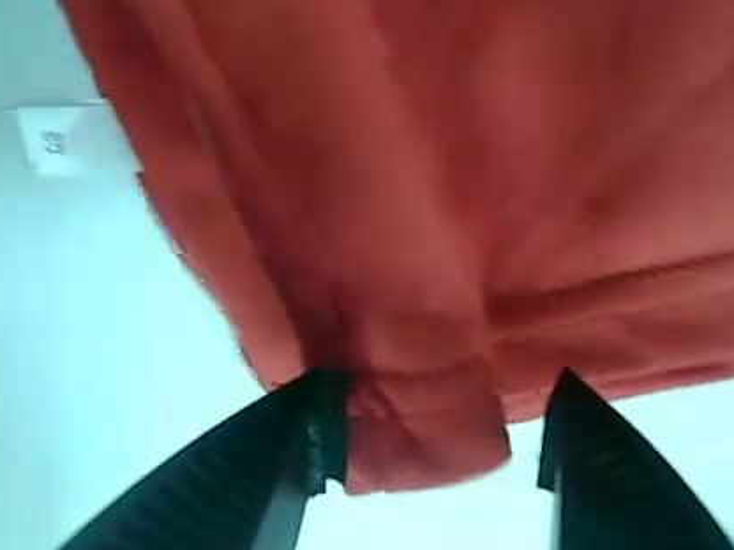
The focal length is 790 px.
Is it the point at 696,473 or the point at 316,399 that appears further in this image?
the point at 696,473

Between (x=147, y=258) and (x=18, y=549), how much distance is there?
0.094 metres

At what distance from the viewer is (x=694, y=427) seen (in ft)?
0.594

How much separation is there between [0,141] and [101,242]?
0.090 feet

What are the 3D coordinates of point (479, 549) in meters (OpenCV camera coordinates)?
(0.028, 0.070, 0.200)

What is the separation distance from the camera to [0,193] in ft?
0.549

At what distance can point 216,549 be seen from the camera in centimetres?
9.2

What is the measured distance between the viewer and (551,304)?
0.152m

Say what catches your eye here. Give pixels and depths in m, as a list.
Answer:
- small white tag (62, 138): 0.161 m

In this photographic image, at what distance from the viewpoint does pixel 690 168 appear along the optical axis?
14.1cm

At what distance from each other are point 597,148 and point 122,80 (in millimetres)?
84

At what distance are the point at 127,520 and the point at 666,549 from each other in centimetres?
6.3

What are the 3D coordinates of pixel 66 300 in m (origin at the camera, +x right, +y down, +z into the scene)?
(-0.066, 0.006, 0.177)

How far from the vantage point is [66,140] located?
162 mm

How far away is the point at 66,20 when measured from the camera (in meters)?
0.152

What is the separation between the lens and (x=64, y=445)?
0.637 ft

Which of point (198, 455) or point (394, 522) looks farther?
point (394, 522)

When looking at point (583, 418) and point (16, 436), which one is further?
point (16, 436)
